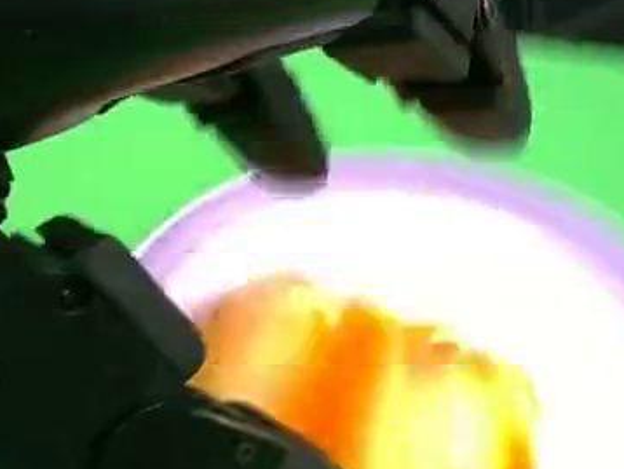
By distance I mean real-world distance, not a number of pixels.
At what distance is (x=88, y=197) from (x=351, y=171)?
0.371 ft

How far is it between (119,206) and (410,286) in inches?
5.09

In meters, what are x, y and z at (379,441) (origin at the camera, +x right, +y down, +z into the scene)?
(0.017, 0.051, 0.171)

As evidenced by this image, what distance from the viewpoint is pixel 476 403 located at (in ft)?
0.60

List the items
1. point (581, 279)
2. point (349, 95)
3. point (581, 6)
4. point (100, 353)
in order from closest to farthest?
point (100, 353) → point (581, 279) → point (349, 95) → point (581, 6)

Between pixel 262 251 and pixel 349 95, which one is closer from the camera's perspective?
pixel 262 251

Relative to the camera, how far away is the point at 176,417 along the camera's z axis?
95mm

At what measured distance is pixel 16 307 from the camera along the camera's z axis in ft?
0.27

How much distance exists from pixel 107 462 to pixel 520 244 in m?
0.22

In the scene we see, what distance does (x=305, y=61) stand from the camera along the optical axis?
434 millimetres

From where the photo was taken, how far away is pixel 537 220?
28.2 centimetres

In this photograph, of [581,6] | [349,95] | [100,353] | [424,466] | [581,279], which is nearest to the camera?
[100,353]

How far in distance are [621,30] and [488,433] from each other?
0.78 metres

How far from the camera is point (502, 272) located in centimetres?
27.1

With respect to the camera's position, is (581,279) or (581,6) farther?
(581,6)

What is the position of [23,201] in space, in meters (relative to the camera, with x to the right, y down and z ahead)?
(-0.120, -0.014, 0.304)

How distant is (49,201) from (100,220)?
27mm

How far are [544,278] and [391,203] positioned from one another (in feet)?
0.23

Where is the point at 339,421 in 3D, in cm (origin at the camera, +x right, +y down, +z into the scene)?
(0.7, 4.6, 17.4)

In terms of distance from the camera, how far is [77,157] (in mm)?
331

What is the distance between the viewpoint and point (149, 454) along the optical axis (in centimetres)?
9.5

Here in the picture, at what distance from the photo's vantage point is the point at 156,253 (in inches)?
9.37

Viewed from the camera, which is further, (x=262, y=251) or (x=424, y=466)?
(x=262, y=251)
